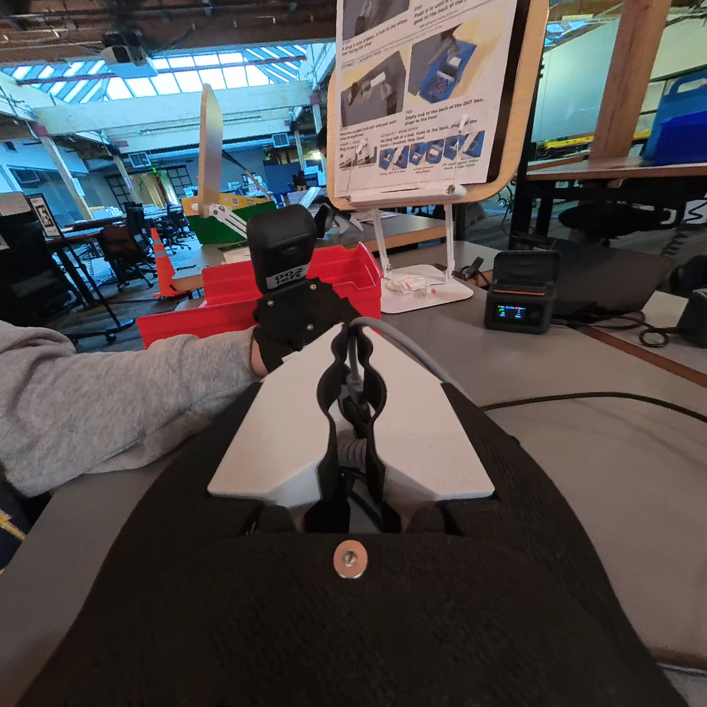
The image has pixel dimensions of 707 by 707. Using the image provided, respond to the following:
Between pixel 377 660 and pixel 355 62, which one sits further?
pixel 355 62

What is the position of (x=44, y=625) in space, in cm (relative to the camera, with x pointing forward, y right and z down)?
(18.1, -18.8, 16.6)

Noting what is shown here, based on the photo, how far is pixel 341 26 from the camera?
483 mm

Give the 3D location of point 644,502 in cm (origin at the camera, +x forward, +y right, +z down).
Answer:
(19.2, 18.9, 9.7)

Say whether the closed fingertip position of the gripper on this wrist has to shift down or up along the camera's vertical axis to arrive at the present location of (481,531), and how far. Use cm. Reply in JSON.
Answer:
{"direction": "down", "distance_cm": 4.8}

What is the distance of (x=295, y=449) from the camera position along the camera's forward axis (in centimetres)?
7.4

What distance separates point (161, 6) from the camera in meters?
3.90

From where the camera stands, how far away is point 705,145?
3.758 feet

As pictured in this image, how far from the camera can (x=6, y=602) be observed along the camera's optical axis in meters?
0.19

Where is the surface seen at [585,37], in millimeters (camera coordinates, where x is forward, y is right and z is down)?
(3359, 2625, -3585)

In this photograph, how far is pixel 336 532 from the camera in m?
0.20

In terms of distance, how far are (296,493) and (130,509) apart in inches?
10.26

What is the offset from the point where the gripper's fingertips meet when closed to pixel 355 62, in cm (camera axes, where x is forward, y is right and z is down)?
(33.0, 0.4, -46.1)

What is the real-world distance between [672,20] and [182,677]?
628.3 centimetres

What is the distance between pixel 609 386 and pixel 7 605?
0.50 metres

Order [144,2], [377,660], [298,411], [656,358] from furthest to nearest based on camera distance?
[144,2] → [656,358] → [298,411] → [377,660]

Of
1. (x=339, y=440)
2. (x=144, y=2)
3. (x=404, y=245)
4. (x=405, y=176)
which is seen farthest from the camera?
(x=144, y=2)

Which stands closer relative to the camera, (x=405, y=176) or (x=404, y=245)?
(x=405, y=176)

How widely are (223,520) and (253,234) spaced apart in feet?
0.55

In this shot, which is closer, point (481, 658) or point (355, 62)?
point (481, 658)

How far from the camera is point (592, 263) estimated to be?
17.59 inches

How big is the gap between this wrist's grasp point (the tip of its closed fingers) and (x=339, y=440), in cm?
11.2

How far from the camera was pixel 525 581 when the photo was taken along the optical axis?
47 mm

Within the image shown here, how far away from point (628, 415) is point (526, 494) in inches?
10.76

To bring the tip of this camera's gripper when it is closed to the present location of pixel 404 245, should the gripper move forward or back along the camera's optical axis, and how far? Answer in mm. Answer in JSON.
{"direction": "forward", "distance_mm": 733}

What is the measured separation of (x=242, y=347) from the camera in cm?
29.6

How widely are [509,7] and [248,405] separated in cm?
54.4
